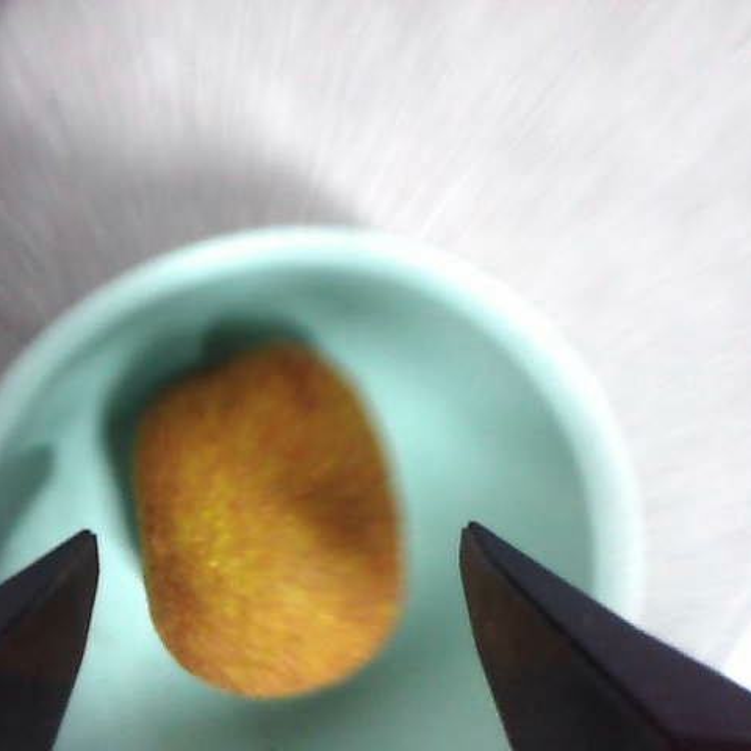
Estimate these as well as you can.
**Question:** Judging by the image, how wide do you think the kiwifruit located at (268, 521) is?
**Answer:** The kiwifruit located at (268, 521): about 5.2 cm.

